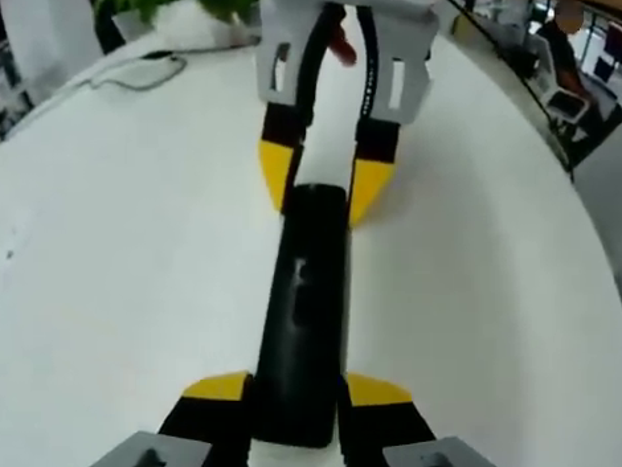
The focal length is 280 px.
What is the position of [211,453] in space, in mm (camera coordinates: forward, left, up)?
(52, 25, -56)

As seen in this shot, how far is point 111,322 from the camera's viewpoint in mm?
137

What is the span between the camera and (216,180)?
0.21 metres

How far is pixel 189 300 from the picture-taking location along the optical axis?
0.15 meters

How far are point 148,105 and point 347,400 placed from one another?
15.89 inches

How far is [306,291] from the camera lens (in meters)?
0.13

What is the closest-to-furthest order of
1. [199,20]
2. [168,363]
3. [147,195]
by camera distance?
[168,363], [147,195], [199,20]

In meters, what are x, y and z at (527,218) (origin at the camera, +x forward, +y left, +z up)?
(0.187, -0.185, 0.013)

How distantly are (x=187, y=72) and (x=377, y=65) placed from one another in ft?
1.31

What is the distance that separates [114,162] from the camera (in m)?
0.23

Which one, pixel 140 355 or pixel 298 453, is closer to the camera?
pixel 298 453

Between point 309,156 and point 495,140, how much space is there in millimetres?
218

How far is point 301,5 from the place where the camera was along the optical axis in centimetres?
10.3

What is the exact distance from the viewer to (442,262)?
165mm

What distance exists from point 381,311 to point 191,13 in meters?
0.59

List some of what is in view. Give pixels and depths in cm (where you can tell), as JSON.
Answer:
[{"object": "round white table", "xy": [73, 277], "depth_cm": 15.3}, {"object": "cable", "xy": [133, 78]}, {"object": "remote control", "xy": [305, 316], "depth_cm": 12.0}]

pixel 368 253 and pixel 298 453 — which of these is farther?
pixel 368 253

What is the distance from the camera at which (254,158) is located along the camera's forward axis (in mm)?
226
